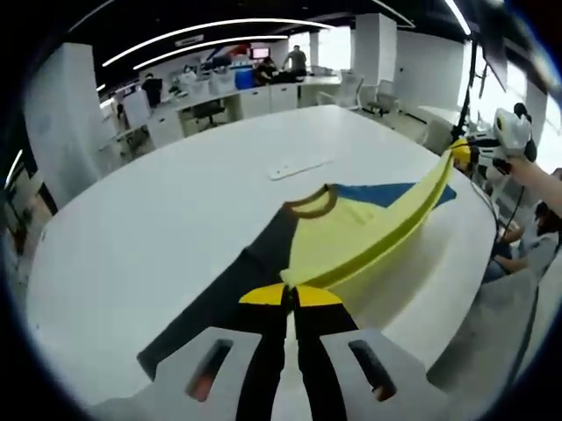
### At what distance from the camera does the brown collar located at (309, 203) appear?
Roughly 0.431 metres.

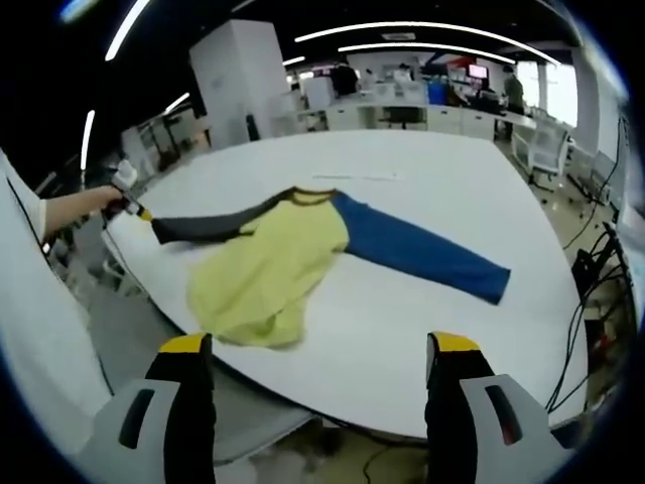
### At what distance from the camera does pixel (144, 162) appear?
Roughly 3.815 metres.

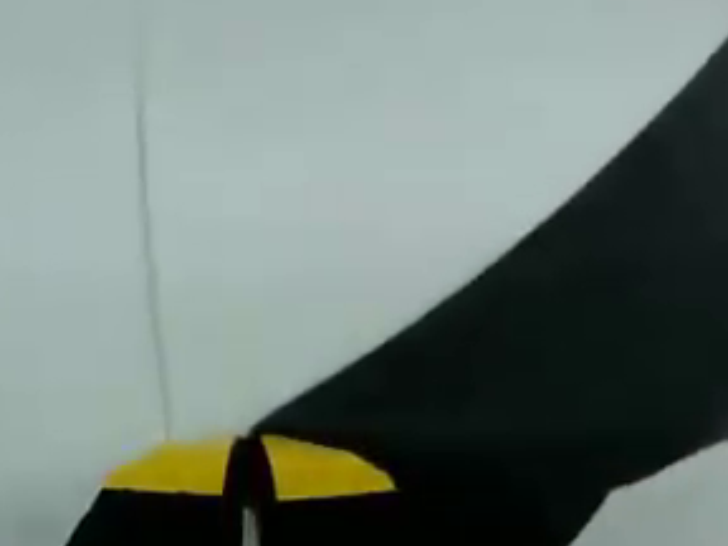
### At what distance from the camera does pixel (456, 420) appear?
Roughly 0.141 metres.

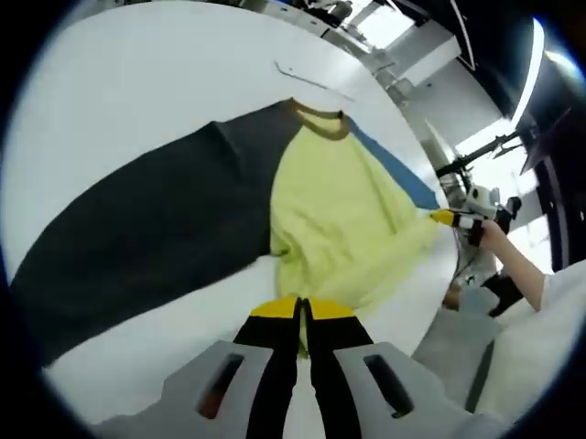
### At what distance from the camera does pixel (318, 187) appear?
Roughly 0.227 metres.

